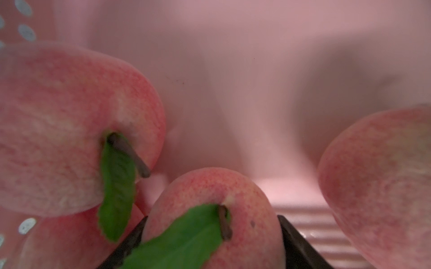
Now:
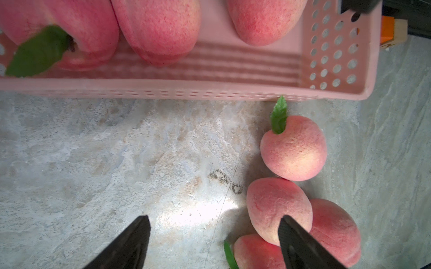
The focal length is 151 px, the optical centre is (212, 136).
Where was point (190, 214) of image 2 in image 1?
out of view
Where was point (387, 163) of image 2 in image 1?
out of view
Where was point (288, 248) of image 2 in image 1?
on the gripper
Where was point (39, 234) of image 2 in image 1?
out of view
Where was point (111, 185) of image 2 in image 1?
out of view
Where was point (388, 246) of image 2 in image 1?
out of view
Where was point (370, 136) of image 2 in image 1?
out of view
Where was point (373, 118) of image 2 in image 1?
out of view
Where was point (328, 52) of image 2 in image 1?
out of view
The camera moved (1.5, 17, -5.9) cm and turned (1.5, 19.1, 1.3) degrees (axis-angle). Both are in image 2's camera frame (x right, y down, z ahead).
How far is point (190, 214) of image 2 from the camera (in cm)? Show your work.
Match in image 1: out of view, so can't triangulate
Estimated depth ≈ 20.2 cm
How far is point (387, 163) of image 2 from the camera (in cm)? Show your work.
Match in image 1: out of view, so can't triangulate
Estimated depth ≈ 28.7 cm
